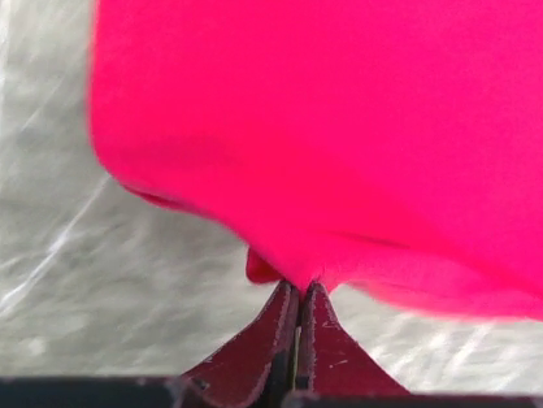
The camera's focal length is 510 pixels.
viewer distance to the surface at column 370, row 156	26.0 centimeters
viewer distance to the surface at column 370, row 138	25.7 centimeters
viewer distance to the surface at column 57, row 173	20.9 centimeters
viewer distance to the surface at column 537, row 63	28.7 centimeters
